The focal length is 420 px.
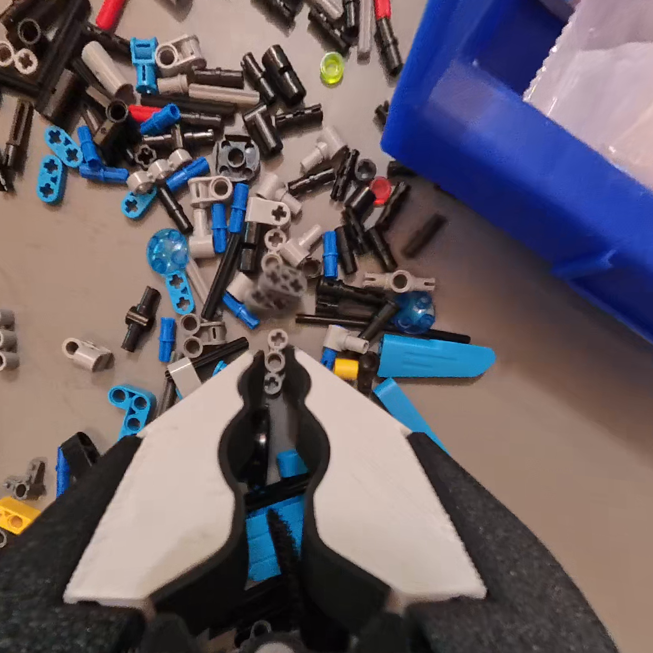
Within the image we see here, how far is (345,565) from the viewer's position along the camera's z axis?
0.062 metres

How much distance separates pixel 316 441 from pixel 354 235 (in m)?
0.081

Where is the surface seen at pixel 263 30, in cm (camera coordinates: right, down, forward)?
(-2.3, -9.5, 15.9)

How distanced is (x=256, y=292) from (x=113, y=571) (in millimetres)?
103

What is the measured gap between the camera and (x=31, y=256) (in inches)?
5.82

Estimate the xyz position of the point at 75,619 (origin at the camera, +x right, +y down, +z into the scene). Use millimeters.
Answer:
(-36, 42, 50)

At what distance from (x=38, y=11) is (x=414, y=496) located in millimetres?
186

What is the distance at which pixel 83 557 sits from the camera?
0.059 meters

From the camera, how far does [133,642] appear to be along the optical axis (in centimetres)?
5.0

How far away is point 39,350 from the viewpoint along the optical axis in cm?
14.6

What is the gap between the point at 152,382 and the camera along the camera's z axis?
150 mm

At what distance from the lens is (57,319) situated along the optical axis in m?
0.148

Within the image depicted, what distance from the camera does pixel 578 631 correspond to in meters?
0.057

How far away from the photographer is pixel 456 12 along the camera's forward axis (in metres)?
0.093

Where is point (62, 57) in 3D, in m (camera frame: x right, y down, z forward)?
(-0.088, -0.086, 0.148)
